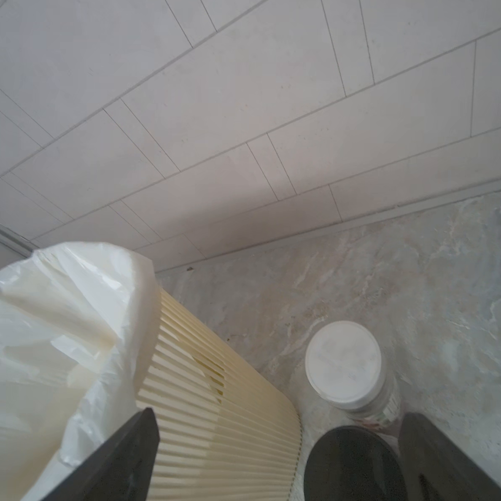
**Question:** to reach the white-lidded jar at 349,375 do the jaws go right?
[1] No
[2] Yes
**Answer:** [2]

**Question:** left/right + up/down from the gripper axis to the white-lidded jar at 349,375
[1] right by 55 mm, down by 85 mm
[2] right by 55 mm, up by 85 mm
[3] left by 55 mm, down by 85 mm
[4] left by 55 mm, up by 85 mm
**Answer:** [1]

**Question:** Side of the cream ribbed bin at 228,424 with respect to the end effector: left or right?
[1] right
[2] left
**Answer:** [2]

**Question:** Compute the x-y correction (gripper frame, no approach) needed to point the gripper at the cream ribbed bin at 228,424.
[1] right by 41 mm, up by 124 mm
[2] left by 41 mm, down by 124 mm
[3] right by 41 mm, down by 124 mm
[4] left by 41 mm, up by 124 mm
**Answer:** [2]

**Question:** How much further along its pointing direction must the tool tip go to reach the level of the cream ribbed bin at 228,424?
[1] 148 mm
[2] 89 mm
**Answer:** [2]

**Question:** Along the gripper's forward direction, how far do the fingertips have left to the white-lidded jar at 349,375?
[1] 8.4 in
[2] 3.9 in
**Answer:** [2]

